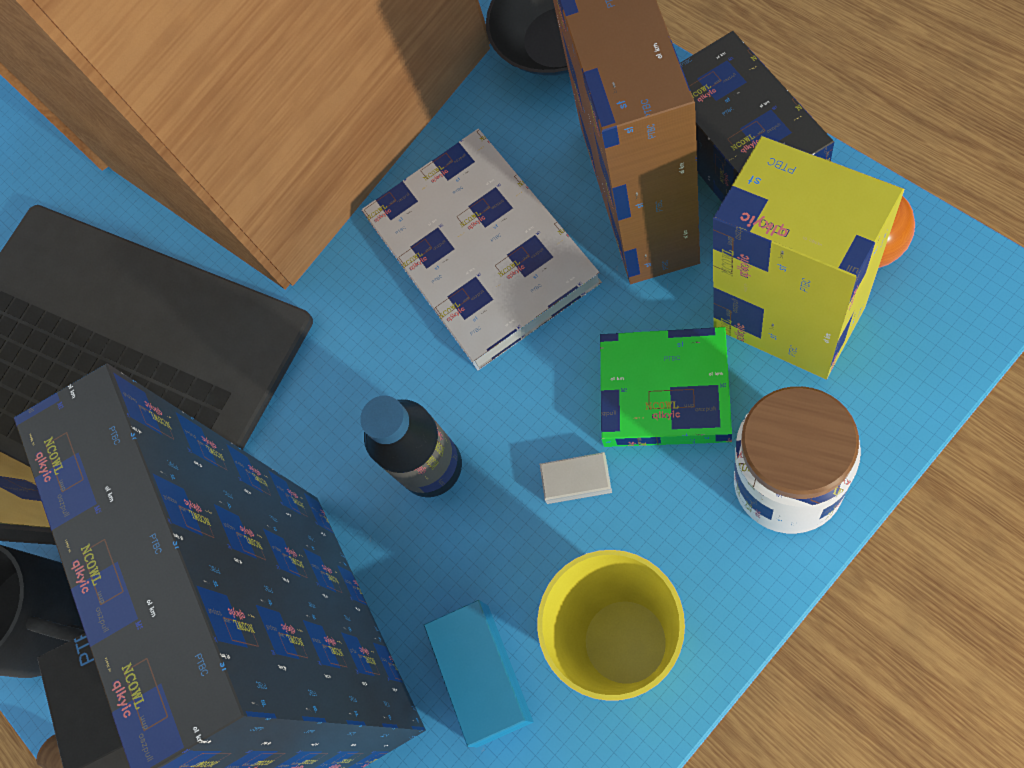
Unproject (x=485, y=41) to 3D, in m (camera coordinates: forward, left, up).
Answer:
(0.874, 0.024, 0.307)

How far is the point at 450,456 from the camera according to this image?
718 millimetres

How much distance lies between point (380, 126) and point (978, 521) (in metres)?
0.985

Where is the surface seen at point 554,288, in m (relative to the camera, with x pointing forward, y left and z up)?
(0.768, -0.033, 0.075)

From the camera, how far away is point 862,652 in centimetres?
129.4

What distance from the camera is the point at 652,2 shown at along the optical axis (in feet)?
2.002

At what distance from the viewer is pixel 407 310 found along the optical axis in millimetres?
807

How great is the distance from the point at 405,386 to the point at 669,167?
27.9 cm

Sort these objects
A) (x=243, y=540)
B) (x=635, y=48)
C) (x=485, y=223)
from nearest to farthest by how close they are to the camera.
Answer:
1. (x=243, y=540)
2. (x=635, y=48)
3. (x=485, y=223)

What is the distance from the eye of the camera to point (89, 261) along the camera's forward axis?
87.4 centimetres

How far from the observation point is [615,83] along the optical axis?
594mm

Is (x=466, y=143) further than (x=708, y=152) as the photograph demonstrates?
Yes

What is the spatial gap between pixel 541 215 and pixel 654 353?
0.509 feet

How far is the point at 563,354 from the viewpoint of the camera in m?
0.766

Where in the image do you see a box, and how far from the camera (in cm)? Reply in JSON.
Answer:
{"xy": [636, 129], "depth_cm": 59.1}

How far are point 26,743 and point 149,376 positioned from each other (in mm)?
297

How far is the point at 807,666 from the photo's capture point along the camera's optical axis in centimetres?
130.1

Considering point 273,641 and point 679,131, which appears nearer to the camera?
point 273,641
